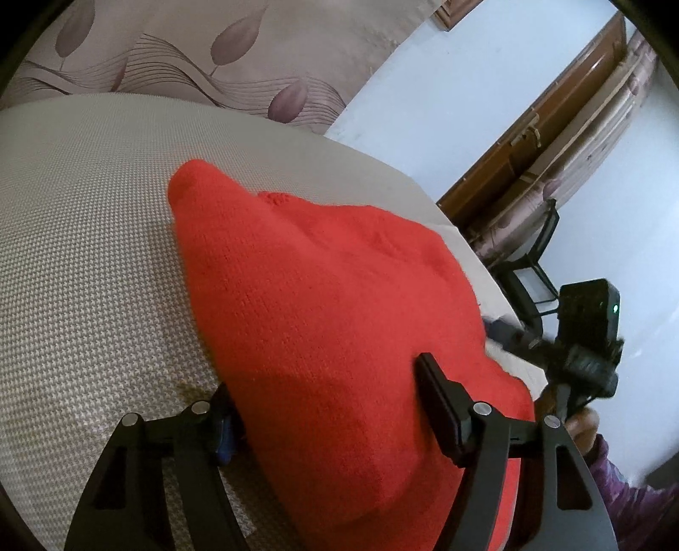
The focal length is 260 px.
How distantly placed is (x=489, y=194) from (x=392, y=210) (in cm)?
87.5

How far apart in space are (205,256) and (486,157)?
2.991ft

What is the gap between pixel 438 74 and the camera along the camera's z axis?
0.36 m

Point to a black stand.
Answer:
(535,263)

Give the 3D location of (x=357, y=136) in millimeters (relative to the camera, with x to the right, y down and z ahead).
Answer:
(33, -295, 454)

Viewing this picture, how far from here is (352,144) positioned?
1.542ft

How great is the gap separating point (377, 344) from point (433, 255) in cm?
11.6

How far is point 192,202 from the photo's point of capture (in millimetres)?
100

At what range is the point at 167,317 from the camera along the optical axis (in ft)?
0.35

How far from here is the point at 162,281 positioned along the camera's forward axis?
0.11 metres

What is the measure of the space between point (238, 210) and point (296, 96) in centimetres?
34.2

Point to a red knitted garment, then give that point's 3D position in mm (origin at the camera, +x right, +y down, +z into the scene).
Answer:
(323, 305), at (-6, 7, 93)

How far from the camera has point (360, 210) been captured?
0.19m

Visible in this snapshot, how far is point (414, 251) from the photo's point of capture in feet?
0.59

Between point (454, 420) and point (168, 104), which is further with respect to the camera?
point (168, 104)

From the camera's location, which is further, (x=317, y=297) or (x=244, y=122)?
(x=244, y=122)

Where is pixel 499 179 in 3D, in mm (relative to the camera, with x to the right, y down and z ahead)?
(671, -449, 883)

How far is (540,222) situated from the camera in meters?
1.00

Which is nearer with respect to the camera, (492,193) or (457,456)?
(457,456)
